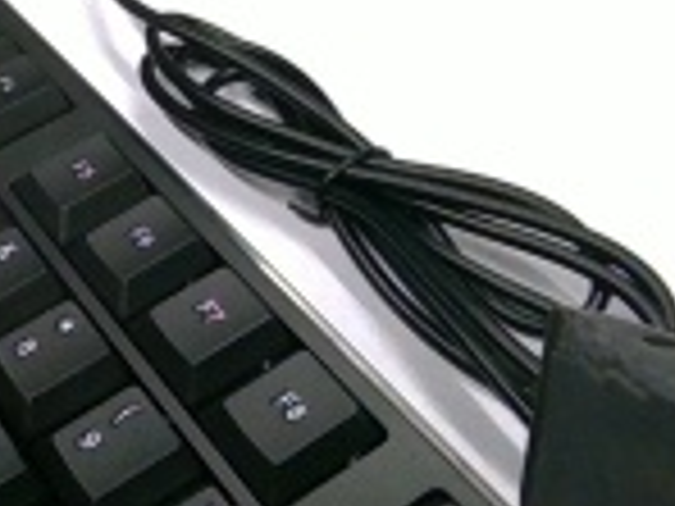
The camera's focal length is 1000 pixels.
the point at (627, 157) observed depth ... 20 centimetres
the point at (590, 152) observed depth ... 20 centimetres
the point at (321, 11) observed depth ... 23 centimetres
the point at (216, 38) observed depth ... 21 centimetres
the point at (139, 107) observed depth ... 21 centimetres
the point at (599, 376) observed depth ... 9 centimetres
